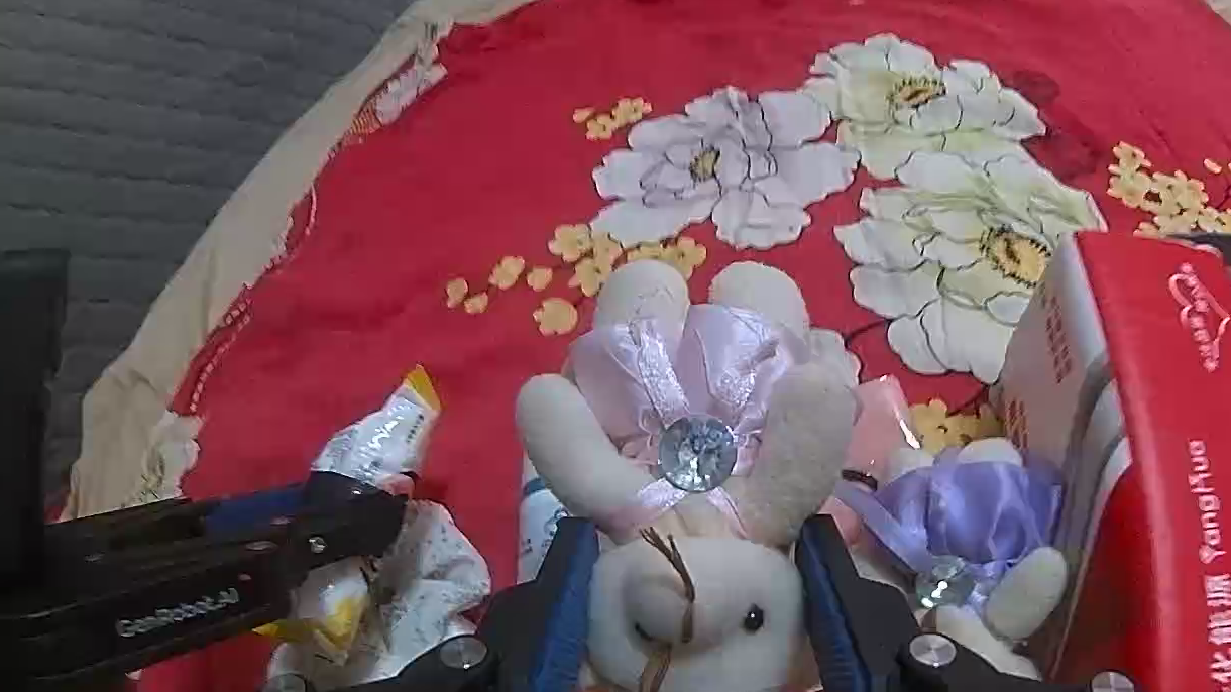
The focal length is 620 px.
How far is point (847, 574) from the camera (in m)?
0.10
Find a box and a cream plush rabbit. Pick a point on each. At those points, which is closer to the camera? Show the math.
Box: pixel (1135, 379), depth ≈ 13.0 cm
Cream plush rabbit: pixel (697, 589), depth ≈ 9.7 cm
Compare the depths: 9.7 < 13.0
Closer to the camera: cream plush rabbit
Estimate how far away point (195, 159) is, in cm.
51.4
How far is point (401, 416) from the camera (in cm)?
20.8
